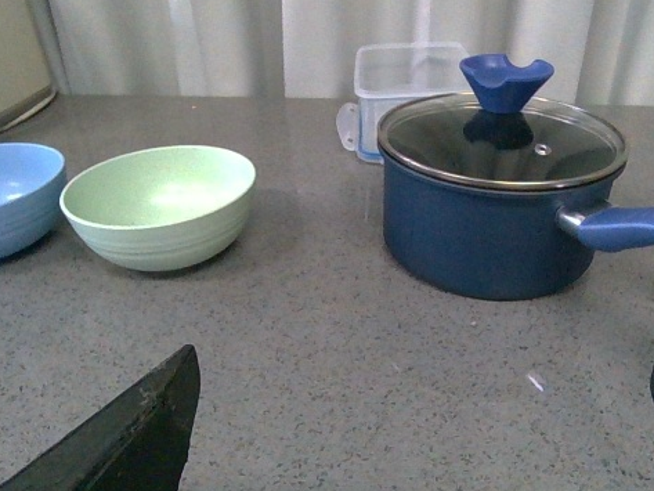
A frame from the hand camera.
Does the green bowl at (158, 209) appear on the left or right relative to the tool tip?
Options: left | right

left

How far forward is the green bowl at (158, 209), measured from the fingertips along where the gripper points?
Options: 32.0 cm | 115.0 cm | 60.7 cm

32.0 cm

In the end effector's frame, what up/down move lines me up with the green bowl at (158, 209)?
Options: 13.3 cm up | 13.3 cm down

13.3 cm down

